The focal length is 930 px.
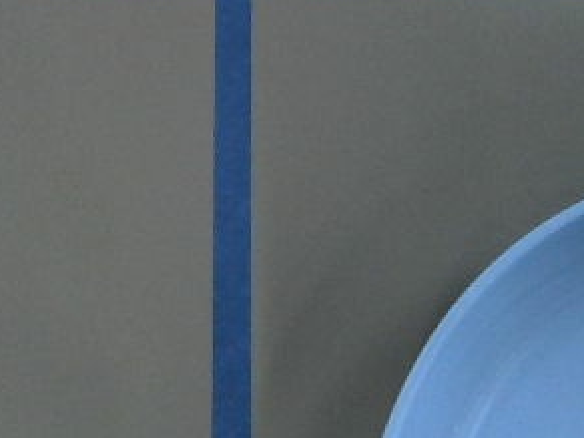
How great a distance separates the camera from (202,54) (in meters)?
0.246

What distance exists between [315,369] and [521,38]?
0.350 ft

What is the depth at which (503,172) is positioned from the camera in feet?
0.835

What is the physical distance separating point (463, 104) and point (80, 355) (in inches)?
4.78

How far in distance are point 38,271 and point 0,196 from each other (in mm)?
22

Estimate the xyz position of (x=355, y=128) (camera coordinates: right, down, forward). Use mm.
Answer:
(17, -24, 250)

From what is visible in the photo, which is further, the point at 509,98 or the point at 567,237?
the point at 509,98

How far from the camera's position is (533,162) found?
0.840 ft

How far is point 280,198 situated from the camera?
0.245 m

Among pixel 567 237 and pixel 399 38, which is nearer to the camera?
pixel 567 237

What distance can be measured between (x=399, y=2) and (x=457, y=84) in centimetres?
2.7

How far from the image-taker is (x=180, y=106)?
0.244 meters

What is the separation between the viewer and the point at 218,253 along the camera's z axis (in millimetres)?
241

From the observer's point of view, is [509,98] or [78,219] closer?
[78,219]

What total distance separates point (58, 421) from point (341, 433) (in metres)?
0.071

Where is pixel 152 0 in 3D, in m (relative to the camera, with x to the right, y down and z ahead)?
(-0.038, -0.059, 0.246)

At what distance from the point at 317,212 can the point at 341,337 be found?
0.033 metres

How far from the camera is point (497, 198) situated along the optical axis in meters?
0.253

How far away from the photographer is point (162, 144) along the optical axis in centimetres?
24.2

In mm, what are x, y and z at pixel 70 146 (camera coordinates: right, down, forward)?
(-58, -19, 238)

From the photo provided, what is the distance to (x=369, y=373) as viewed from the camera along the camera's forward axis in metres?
0.243
